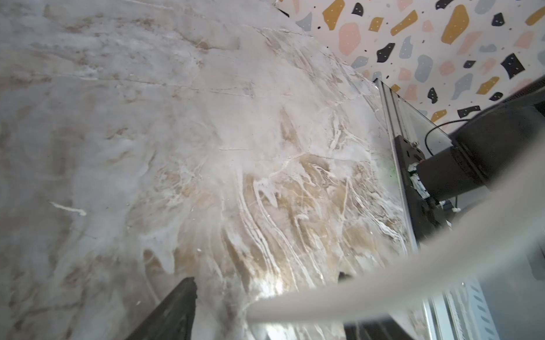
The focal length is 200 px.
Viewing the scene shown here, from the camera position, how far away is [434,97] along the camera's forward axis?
535mm

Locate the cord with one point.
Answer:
(354, 295)

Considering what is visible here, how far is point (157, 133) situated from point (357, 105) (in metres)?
0.348

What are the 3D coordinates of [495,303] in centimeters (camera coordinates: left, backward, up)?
(-31.5, -27.9, -17.6)

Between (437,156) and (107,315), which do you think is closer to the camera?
(107,315)

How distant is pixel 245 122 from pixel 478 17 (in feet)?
1.823

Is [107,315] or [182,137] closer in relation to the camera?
[107,315]

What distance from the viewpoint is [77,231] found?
0.106 m

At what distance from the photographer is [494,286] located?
300 mm

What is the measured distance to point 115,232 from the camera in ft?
0.373

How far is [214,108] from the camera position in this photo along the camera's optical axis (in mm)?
200

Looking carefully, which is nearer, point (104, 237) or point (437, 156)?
point (104, 237)

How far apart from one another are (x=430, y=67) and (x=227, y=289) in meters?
0.632

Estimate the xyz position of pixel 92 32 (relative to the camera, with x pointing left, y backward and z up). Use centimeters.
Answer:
(16.0, -17.4, 11.5)

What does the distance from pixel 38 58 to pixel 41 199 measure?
0.107 m

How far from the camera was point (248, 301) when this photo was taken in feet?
0.427

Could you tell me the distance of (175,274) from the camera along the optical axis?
0.118m

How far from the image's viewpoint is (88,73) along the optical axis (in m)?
0.153
